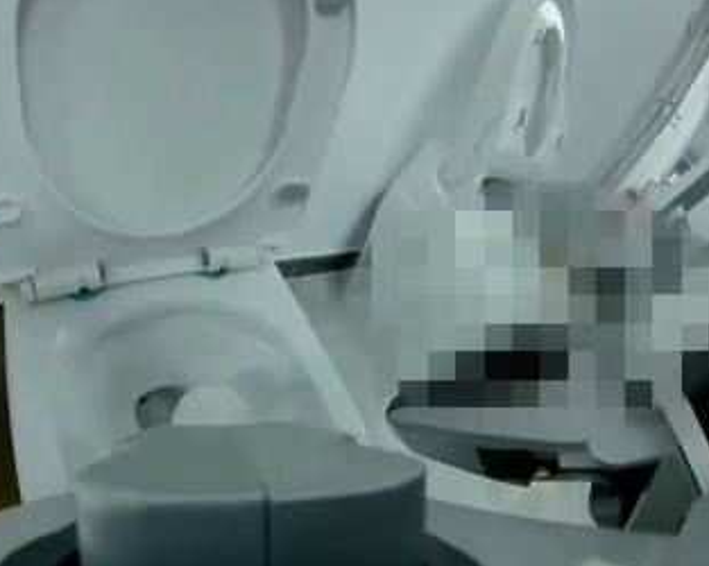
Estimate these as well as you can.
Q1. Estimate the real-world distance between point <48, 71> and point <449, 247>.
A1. approximately 75.4 centimeters

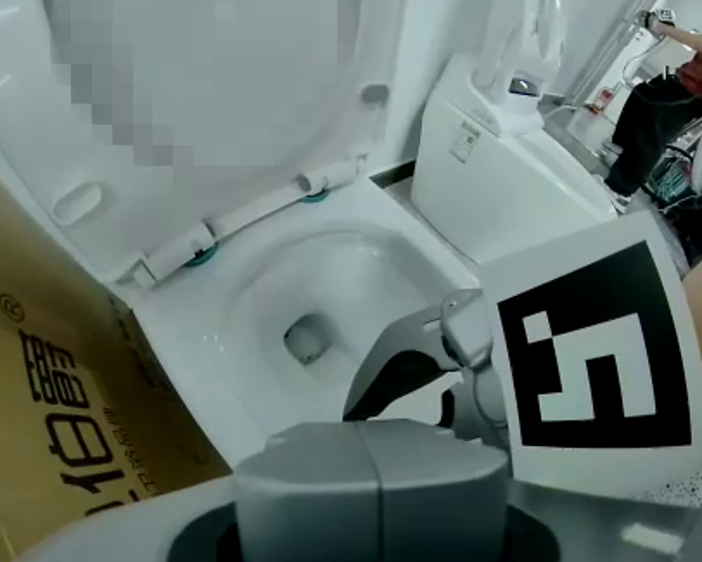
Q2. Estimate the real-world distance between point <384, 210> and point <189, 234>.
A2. approximately 24.7 centimeters

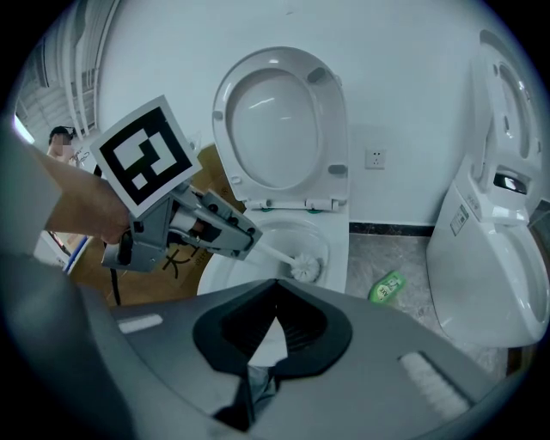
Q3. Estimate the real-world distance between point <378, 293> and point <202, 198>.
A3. approximately 68.3 centimeters

